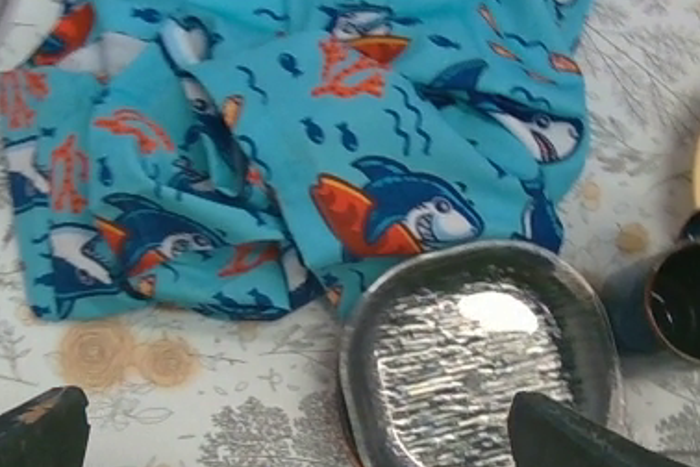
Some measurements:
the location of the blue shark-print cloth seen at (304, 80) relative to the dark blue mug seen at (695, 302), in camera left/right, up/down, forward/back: 0.215 metres left, 0.111 metres up and 0.033 metres back
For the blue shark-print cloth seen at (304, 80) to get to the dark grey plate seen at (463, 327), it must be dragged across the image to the right.
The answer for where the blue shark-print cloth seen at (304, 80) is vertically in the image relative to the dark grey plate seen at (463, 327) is up.
